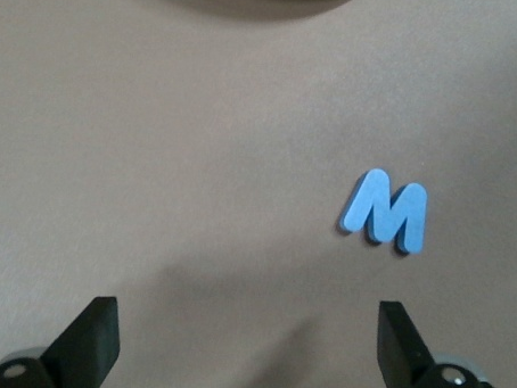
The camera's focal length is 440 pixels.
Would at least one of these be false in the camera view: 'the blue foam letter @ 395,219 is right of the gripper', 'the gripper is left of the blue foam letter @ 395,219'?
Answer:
no
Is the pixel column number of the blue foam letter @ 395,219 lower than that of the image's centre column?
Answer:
no
